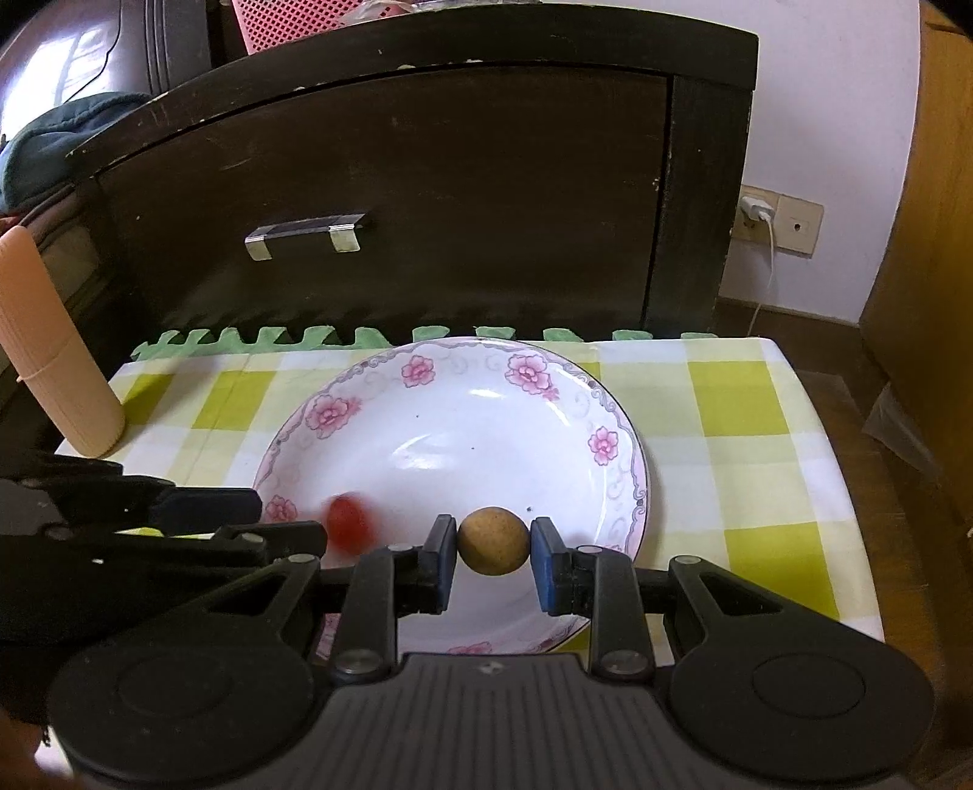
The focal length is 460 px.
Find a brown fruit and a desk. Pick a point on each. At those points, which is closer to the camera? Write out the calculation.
Brown fruit: pixel (492, 540), depth: about 13.6 cm
Desk: pixel (754, 389), depth: about 24.7 cm
Comparison: 13.6 < 24.7
Closer to the camera: brown fruit
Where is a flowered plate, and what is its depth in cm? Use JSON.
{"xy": [461, 438], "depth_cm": 24.4}
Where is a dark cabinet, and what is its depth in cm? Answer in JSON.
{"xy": [425, 201], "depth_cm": 25.5}
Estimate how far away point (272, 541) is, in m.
0.141
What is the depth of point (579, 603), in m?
0.098
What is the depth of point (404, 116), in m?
0.215
